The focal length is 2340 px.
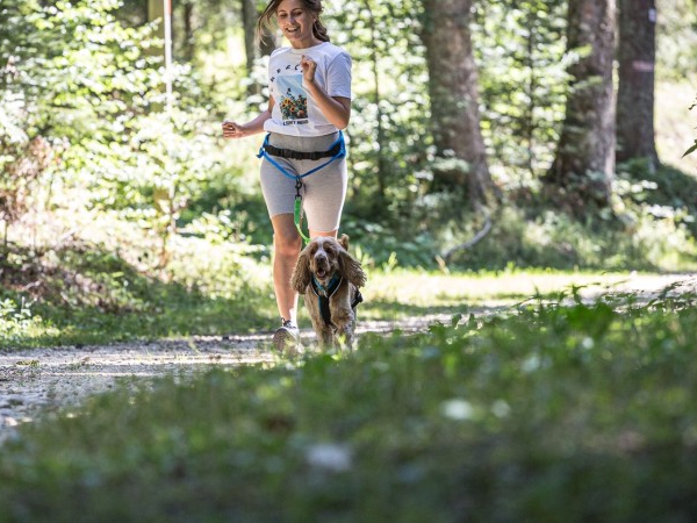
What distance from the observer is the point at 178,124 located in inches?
1127

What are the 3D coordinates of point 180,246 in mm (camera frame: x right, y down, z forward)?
(-2123, -184, 29544)

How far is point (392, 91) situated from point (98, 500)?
33680 millimetres

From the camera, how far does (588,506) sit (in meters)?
6.37

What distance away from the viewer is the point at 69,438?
879 cm

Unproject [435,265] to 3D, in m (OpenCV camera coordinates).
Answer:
(1.37, 0.06, 37.11)

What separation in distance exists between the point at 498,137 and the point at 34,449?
3636 cm

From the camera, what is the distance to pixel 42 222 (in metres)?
27.5

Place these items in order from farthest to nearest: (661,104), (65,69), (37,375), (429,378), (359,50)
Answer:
1. (661,104)
2. (359,50)
3. (65,69)
4. (37,375)
5. (429,378)

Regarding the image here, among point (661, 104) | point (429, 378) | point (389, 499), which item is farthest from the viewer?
point (661, 104)

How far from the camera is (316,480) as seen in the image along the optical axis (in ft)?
22.6

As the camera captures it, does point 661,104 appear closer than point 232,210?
No

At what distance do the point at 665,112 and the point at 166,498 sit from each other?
70271 millimetres

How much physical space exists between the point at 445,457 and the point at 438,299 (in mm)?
22165

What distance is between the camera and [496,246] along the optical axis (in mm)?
38712

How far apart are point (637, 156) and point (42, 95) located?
2784 centimetres

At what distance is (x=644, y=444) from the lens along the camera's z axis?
7110mm

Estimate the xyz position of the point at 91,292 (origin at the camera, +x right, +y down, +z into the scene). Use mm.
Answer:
(-2839, 340, 25771)

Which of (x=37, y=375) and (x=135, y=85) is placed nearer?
(x=37, y=375)

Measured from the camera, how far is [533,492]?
21.0 ft

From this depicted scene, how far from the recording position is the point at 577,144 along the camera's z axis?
144ft

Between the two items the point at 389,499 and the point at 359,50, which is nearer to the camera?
the point at 389,499

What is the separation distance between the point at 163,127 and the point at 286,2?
12.0m
